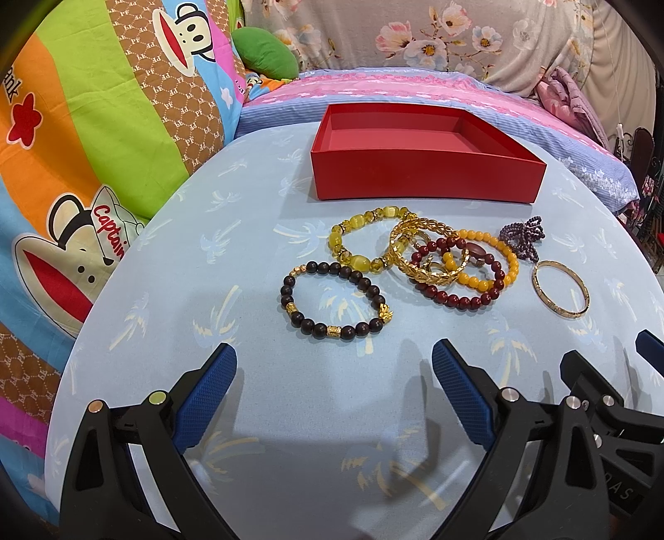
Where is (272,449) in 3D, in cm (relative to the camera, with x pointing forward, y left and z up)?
(9.8, 2.9, -8.6)

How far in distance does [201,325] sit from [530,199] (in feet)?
1.063

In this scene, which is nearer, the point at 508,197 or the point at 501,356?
the point at 501,356

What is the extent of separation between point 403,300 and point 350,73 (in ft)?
3.642

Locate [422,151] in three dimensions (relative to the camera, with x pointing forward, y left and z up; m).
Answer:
(0.187, -0.075, 0.099)

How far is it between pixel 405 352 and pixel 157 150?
0.388m

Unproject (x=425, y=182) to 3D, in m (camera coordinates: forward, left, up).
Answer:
(0.209, -0.083, 0.079)

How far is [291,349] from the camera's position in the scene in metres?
0.136

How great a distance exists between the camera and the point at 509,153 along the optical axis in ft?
0.778

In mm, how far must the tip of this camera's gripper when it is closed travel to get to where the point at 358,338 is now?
17

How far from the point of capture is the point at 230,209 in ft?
0.794

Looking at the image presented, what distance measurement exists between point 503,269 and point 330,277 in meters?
0.129

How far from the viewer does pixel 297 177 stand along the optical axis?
0.901 ft

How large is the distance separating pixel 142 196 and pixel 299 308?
0.288 metres

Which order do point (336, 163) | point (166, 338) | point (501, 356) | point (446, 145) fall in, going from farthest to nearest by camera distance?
point (446, 145), point (336, 163), point (166, 338), point (501, 356)

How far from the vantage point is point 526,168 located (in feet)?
0.595

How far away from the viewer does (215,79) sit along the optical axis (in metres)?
0.368

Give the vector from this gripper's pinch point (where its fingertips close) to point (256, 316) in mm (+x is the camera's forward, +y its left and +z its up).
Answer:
(23, 47, 6)

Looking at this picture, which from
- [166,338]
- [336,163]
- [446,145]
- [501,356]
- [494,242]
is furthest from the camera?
[446,145]

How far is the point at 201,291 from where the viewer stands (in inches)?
6.70

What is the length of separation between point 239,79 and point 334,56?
2.355ft

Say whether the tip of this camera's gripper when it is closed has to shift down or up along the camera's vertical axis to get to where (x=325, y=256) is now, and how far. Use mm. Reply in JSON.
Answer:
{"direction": "up", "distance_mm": 45}

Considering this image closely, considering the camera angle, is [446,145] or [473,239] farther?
[446,145]

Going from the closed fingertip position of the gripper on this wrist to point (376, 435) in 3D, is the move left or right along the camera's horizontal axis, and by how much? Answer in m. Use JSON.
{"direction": "right", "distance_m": 0.021}

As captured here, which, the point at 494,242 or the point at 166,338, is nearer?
the point at 166,338

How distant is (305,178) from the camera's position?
0.271 metres

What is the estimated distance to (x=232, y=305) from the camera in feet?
0.526
